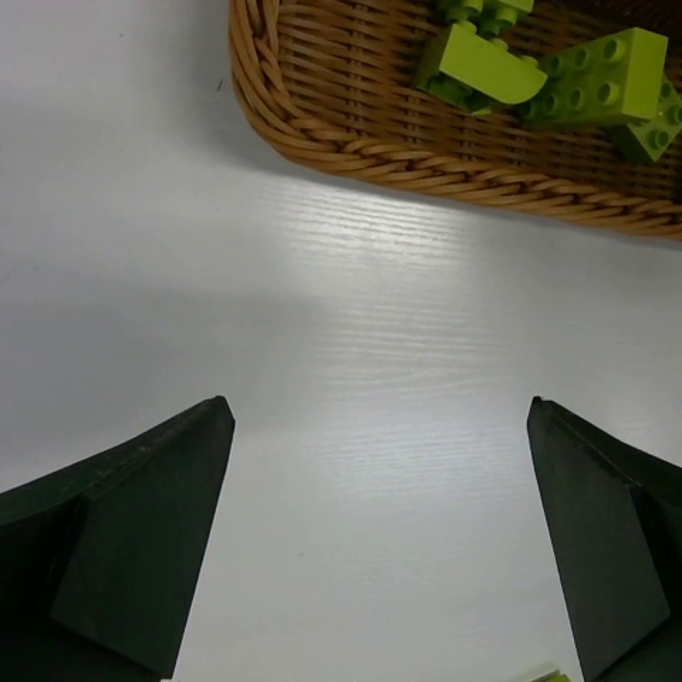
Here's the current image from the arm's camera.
end effector approach offset of the green plastic brick at 604,81 (centimetres)	14.2
the green plastic brick at 604,81 left-right relation to gripper	right
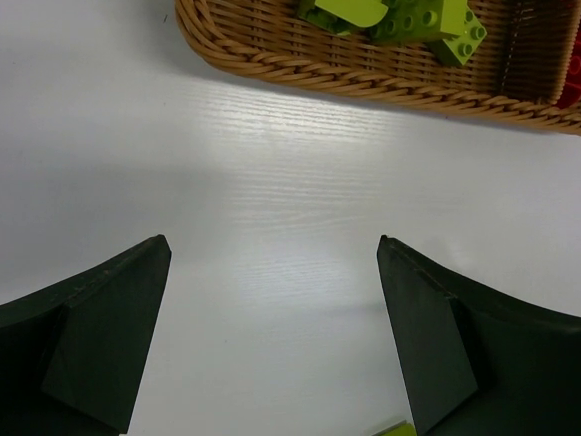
end effector approach offset of the green plastic brick at 427,11 (centimetres)	14.8
the green plastic brick at 427,11 left-right relation to gripper	right
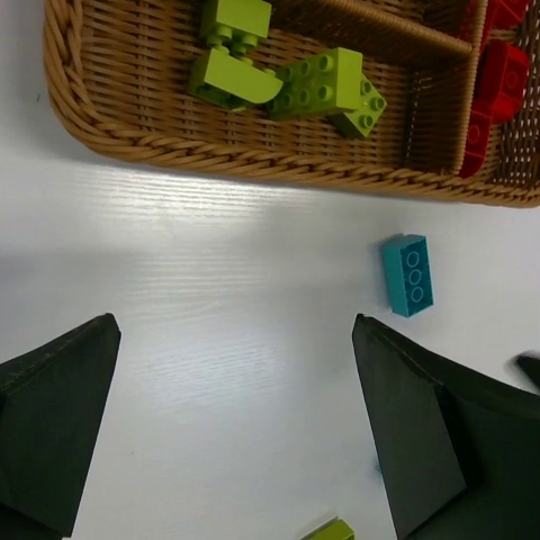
end effector approach offset of the green plastic brick at 321,87 (centimetres)	15.8
the green plastic brick at 321,87 left-right relation to gripper	right
